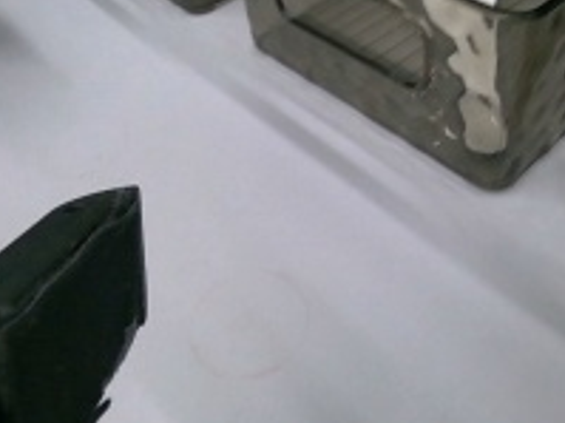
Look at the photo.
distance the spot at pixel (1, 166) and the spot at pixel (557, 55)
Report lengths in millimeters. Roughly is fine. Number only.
229
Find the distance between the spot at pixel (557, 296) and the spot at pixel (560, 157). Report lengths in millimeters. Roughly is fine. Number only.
63
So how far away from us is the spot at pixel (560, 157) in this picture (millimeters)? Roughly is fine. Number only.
229
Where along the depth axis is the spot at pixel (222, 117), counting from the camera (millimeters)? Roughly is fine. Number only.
275
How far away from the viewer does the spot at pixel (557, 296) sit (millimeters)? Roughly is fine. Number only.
192
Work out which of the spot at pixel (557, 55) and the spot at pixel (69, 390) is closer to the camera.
spot at pixel (69, 390)
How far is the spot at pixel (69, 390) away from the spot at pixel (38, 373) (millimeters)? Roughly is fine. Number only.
7
